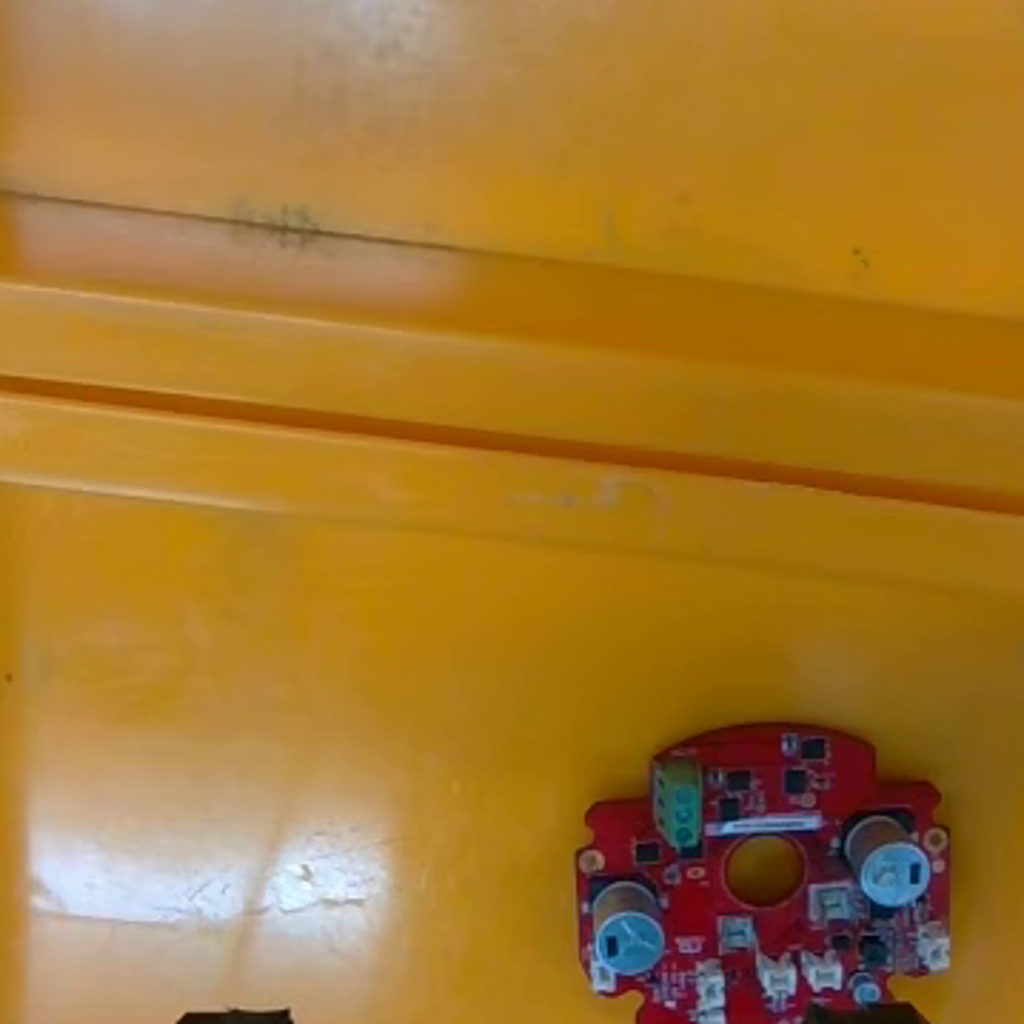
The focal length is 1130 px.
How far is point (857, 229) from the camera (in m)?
0.230
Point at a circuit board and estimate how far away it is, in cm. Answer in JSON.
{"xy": [765, 885], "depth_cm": 28.0}
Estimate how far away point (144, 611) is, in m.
0.253
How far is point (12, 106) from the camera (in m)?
0.218
